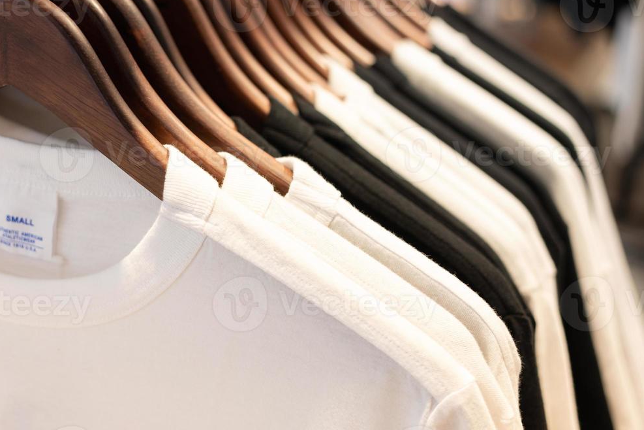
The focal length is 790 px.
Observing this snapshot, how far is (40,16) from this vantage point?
0.53 meters

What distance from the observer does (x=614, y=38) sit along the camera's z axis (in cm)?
247

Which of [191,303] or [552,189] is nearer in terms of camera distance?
[191,303]

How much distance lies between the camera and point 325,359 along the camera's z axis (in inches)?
21.5

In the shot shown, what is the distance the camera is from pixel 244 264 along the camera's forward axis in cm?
54

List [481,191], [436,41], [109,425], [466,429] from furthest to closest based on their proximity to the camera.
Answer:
[436,41]
[481,191]
[109,425]
[466,429]

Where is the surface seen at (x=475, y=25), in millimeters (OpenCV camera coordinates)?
(206, -253, 1061)

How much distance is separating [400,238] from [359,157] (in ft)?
0.30

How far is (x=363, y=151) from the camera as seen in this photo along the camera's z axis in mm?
681

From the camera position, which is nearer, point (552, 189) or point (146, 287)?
point (146, 287)

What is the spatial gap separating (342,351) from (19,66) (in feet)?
0.99

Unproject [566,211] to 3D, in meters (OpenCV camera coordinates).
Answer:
(0.25, 0.00, 0.83)

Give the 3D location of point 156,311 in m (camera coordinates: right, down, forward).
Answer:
(-0.12, 0.07, 0.57)

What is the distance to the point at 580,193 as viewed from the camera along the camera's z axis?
0.85m

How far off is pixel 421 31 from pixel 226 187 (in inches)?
20.5

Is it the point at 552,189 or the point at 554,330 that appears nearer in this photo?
the point at 554,330

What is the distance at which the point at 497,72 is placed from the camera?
38.2 inches

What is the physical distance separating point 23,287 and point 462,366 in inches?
12.6

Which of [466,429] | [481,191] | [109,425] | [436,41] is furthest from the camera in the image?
[436,41]

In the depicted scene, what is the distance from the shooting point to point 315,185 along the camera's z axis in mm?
572

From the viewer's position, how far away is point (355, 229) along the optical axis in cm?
57

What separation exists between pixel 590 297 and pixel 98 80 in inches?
21.8

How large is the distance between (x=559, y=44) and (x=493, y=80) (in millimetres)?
2319
